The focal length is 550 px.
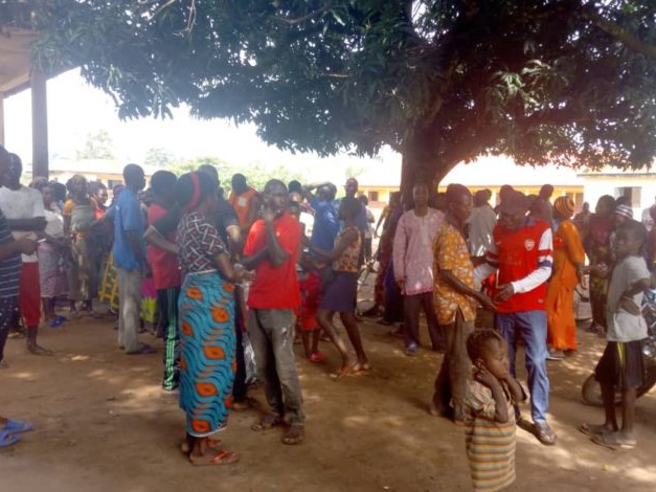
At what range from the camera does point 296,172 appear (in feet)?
176

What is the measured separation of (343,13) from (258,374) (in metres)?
3.63

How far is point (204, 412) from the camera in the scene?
341 centimetres

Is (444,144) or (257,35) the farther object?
(444,144)

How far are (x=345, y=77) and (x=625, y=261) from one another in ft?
12.0

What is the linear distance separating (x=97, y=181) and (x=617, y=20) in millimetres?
8270

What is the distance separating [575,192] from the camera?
29.2m

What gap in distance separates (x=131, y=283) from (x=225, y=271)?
9.18 feet

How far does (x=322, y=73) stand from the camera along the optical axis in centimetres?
666

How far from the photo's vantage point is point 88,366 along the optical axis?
18.1 feet

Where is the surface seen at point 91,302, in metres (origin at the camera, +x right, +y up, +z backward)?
(-3.54, -0.84, -8.34)

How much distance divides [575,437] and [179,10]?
222 inches

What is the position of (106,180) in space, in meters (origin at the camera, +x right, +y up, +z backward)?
(-15.24, 4.50, -38.25)

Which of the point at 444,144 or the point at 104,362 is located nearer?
the point at 104,362

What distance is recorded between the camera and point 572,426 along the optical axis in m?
4.23

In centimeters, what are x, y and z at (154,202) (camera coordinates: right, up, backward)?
(-142, 36, -454)

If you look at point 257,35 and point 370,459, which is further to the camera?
point 257,35

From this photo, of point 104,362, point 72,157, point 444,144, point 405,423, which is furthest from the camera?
point 72,157

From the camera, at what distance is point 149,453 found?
3659 mm

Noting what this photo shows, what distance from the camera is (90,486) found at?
3.23 meters

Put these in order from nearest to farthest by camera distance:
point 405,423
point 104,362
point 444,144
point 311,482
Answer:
point 311,482 → point 405,423 → point 104,362 → point 444,144

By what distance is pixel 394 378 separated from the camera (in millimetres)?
5344

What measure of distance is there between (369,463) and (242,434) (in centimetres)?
98
